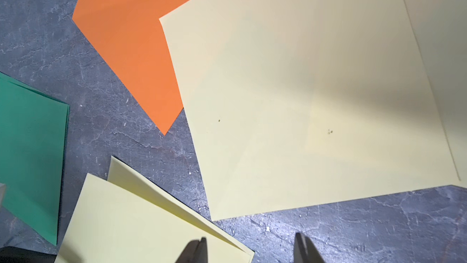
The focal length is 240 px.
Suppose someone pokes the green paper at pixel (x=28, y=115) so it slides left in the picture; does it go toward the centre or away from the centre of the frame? Away from the centre
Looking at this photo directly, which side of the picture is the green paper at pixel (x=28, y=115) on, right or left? Left
